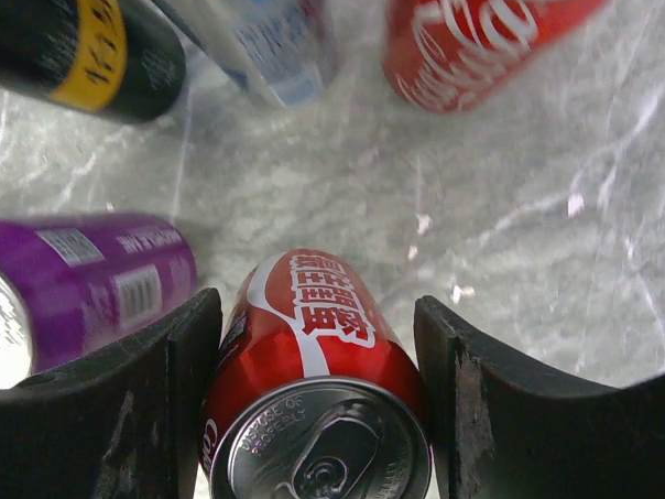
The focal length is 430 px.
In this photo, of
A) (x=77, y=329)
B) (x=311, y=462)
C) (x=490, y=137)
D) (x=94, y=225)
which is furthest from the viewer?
(x=490, y=137)

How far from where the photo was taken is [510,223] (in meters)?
0.220

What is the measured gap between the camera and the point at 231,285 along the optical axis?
0.231 meters

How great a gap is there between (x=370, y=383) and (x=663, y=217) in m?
0.205

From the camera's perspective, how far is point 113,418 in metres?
0.067

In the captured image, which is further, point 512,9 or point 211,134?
point 211,134

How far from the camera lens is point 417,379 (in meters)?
0.114

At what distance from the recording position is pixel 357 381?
96 mm

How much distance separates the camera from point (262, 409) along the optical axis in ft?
0.307

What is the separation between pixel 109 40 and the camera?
14.9cm

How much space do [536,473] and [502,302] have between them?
0.563 feet

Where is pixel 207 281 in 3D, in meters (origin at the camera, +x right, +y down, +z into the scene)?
(-0.066, 0.017, 0.231)

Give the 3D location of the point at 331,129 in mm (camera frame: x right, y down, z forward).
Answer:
(0, -61, 220)

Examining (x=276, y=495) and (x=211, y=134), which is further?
(x=211, y=134)

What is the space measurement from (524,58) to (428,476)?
121 mm

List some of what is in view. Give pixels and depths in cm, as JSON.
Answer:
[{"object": "red can", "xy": [311, 421], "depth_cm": 9.5}]

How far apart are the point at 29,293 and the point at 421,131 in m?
0.177

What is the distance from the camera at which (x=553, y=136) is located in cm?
21.5
